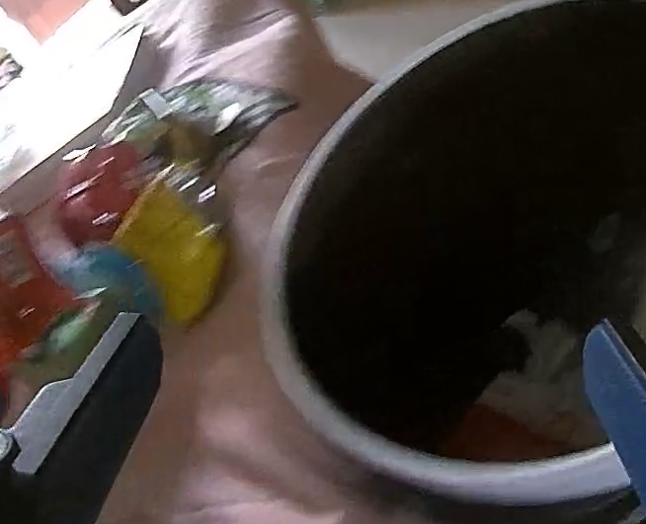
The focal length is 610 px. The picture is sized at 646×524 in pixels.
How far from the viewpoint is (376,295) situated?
0.27 meters

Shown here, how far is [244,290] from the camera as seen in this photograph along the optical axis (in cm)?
26.2

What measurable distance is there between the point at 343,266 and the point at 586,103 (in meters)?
0.13

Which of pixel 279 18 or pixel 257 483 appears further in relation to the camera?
pixel 279 18

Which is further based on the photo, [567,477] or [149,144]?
[149,144]

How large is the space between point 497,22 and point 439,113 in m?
0.05

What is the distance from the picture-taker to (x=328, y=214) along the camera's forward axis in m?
0.26

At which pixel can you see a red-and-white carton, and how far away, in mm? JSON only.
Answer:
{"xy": [515, 431], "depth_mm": 256}

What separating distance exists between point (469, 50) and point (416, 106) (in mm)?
35

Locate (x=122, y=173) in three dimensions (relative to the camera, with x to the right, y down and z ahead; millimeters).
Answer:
(-115, -48, 334)

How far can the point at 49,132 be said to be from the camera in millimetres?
497

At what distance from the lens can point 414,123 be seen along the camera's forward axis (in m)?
0.27

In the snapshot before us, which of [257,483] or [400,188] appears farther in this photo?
[400,188]

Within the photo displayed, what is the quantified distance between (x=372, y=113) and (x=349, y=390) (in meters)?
0.12

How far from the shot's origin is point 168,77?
483mm

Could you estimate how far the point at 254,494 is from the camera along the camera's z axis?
202 millimetres

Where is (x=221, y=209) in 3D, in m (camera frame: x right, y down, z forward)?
(-0.052, -0.026, 0.307)

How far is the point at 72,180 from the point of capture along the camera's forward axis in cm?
33.4
